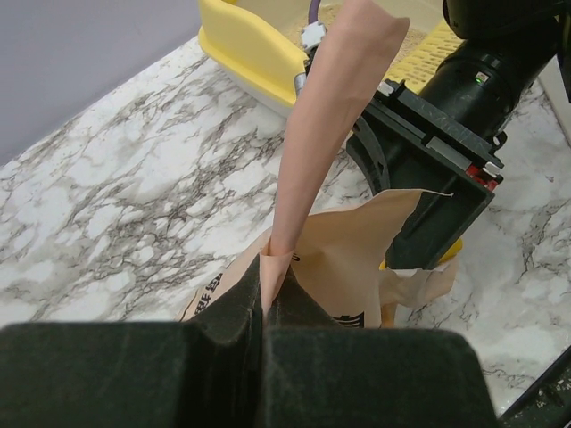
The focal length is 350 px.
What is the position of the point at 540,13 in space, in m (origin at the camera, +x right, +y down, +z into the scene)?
(0.147, -0.119, 0.202)

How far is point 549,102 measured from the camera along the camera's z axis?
0.411m

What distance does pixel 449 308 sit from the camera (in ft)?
1.078

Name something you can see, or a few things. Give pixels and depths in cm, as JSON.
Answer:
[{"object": "bag", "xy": [348, 267], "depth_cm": 14.2}, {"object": "litter box", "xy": [245, 49], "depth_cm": 40.5}]

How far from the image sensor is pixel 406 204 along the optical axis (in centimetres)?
13.5

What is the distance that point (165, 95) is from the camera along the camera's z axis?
0.580m

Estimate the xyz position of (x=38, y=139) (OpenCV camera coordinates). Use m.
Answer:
(-0.435, -0.138, 0.604)

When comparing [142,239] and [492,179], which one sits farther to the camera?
[142,239]

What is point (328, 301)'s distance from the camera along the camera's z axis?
14.0 centimetres

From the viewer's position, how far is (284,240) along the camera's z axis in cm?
9.4

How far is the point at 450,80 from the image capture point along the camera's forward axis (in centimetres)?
22.9

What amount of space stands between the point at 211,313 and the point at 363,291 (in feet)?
0.272

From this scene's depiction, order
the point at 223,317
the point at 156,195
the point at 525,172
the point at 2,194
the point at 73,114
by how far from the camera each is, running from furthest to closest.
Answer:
1. the point at 73,114
2. the point at 2,194
3. the point at 156,195
4. the point at 525,172
5. the point at 223,317

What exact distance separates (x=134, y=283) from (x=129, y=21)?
1.471 feet

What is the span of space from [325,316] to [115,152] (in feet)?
1.799

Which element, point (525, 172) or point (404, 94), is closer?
point (404, 94)

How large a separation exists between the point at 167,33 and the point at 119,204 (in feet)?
1.142

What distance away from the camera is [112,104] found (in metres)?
0.602
